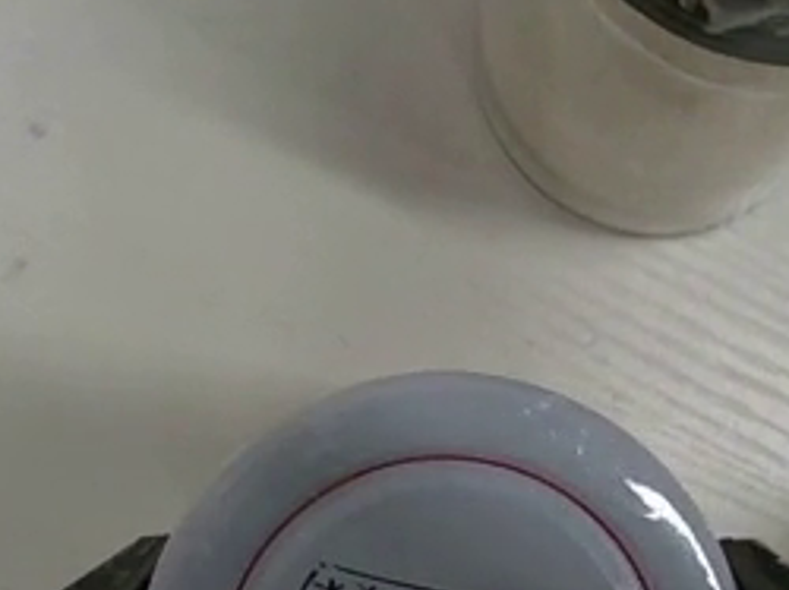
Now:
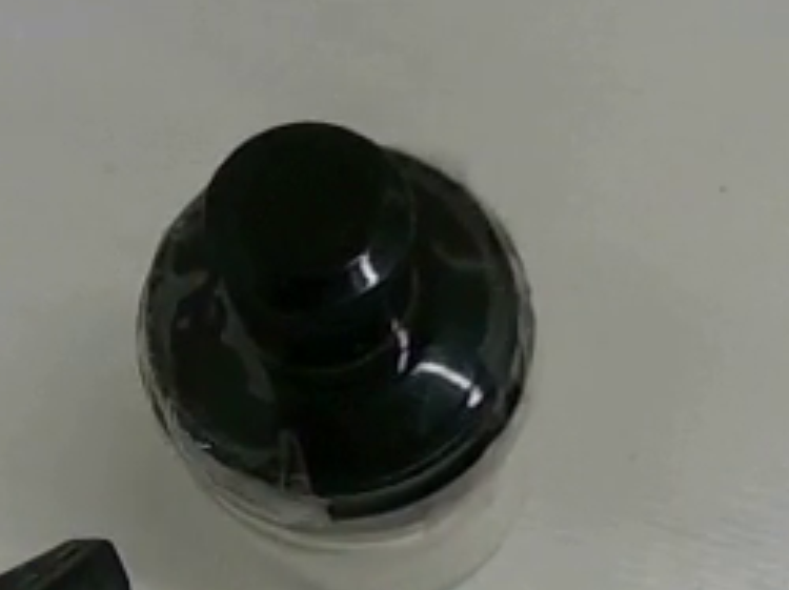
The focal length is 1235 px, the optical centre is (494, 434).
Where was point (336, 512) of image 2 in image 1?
out of view
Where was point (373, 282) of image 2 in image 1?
out of view
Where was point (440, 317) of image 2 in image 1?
out of view
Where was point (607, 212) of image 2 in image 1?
out of view
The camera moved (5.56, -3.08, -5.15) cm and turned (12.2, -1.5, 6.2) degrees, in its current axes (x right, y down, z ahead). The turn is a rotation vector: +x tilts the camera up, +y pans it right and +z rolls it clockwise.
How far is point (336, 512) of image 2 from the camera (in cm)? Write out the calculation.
Same point in image 1: out of view, so can't triangulate
Depth ≈ 17.6 cm
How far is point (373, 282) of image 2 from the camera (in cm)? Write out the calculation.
Same point in image 1: out of view, so can't triangulate
Depth ≈ 14.9 cm
